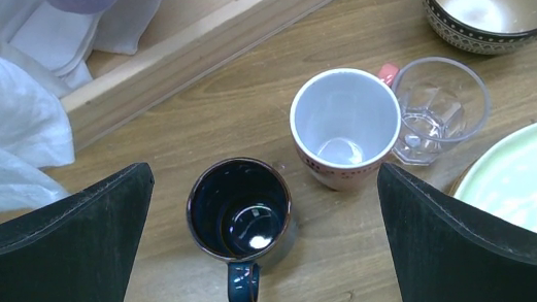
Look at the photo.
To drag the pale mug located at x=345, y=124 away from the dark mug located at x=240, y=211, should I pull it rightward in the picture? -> yes
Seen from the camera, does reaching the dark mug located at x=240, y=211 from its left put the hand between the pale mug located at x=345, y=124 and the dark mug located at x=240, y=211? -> no
